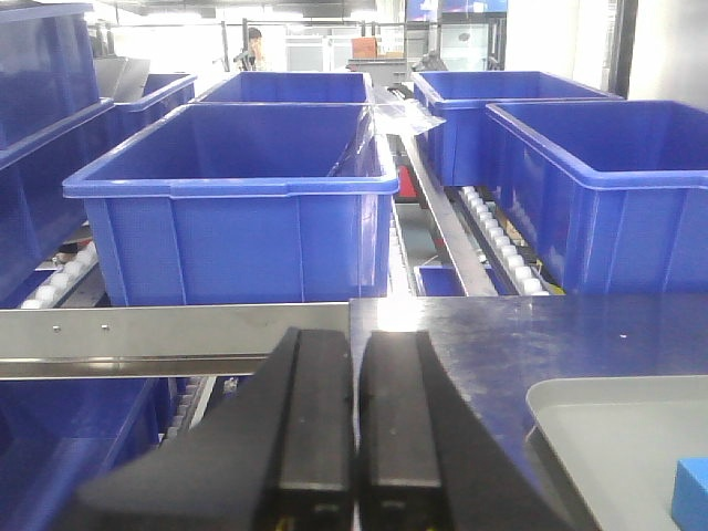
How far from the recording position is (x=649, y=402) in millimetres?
390

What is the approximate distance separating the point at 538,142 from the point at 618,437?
1.380 ft

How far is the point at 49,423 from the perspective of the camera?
1.078m

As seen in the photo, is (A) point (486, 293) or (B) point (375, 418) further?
(A) point (486, 293)

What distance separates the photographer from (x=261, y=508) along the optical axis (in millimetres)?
63

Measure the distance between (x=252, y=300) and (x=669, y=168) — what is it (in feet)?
2.505

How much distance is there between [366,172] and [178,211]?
27.6cm

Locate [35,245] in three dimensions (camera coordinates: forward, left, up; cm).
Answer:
(73.2, 40.1, -0.4)

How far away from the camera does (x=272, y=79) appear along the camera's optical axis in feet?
4.345

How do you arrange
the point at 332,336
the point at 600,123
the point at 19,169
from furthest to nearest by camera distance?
1. the point at 600,123
2. the point at 19,169
3. the point at 332,336

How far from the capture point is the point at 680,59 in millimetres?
1098

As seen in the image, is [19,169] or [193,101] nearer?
[19,169]

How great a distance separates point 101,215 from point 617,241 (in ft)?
1.776

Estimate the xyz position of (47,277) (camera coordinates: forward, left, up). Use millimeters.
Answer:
(779, 412, -50)

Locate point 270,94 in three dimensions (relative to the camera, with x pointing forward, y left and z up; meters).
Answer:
(1.322, 0.166, 0.355)

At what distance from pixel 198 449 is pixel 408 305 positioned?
51.0cm

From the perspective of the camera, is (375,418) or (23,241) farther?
(23,241)

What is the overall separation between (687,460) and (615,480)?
0.051 m

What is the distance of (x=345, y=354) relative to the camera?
0.356ft

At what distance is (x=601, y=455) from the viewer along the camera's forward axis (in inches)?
13.49

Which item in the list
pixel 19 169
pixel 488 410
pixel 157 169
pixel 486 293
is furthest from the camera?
pixel 157 169

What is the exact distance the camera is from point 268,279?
607 millimetres

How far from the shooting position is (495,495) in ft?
0.230
